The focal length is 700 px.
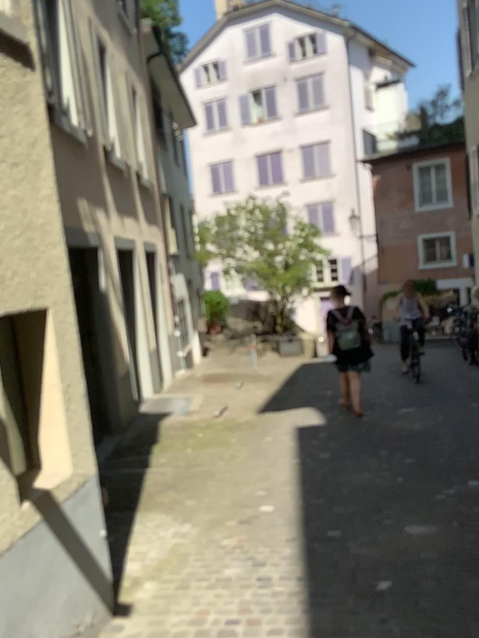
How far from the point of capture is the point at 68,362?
127 inches

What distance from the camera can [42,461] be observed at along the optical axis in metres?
3.02

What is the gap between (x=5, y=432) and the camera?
102 inches

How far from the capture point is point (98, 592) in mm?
3262

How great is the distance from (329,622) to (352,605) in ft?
0.64

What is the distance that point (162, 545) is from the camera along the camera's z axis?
427 cm

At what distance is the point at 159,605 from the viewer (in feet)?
11.1

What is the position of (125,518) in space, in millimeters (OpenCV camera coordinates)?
(-603, 1058, 3659)

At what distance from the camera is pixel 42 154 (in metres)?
3.10

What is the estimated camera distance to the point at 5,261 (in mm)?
2729

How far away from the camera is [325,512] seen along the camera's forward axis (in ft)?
15.1

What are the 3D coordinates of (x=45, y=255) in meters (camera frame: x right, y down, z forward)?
(-0.85, -0.28, 3.06)

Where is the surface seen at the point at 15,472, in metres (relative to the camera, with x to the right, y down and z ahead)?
(-0.86, 0.59, 2.66)
